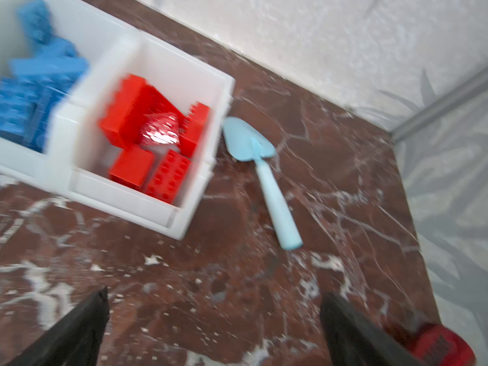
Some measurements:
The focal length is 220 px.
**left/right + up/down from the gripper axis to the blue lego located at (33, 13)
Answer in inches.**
Move 7.2 in left and 5.0 in up.

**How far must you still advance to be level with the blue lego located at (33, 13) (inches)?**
Close to 8.5 in.

